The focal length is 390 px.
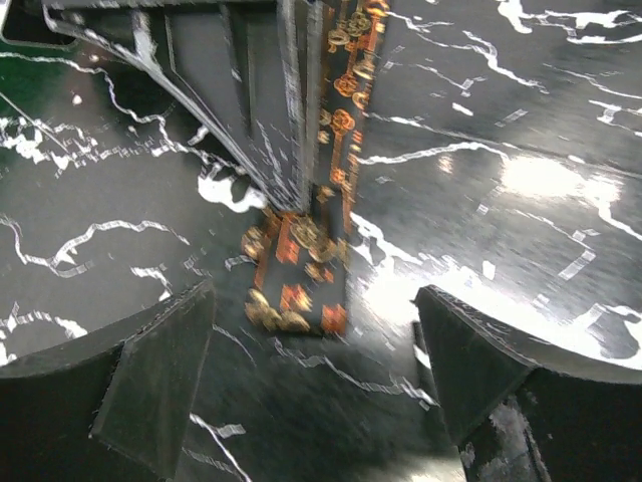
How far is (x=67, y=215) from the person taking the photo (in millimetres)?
193

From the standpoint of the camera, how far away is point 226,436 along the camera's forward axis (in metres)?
0.159

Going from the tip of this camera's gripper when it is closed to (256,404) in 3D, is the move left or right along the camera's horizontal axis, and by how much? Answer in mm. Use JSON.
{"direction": "left", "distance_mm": 25}

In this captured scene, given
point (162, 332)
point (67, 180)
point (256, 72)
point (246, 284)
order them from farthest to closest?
point (67, 180) → point (246, 284) → point (256, 72) → point (162, 332)

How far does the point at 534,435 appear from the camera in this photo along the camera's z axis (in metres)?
0.074

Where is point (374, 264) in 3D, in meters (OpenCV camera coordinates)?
(0.023, 0.009, 0.170)

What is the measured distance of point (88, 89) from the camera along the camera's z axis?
21.2 centimetres

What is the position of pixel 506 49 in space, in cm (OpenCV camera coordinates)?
(9.1, -9.6, 19.1)

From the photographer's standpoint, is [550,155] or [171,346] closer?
[171,346]

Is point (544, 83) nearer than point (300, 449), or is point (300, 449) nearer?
point (300, 449)

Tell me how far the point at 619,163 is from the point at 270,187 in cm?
15.3

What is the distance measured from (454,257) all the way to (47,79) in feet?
0.780

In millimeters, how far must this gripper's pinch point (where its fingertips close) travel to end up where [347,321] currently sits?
24

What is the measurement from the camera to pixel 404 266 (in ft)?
0.554

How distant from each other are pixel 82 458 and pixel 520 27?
9.41 inches

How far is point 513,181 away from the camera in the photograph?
0.173 meters

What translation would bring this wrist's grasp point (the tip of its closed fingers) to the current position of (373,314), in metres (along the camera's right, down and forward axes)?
(0.023, 0.010, 0.016)

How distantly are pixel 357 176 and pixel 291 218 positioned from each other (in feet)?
0.120

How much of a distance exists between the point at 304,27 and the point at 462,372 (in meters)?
0.122

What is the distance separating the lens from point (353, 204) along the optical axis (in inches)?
7.03

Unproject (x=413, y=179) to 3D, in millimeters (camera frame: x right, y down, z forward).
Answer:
(42, -30, 179)

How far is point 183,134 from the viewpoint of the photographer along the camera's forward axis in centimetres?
19.8

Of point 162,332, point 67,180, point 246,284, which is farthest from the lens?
point 67,180

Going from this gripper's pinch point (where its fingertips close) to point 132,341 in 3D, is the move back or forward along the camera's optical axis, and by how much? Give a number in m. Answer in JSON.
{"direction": "back", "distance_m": 0.062}

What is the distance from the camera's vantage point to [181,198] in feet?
0.618

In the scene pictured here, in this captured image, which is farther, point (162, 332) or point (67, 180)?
point (67, 180)

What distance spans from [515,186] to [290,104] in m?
0.105
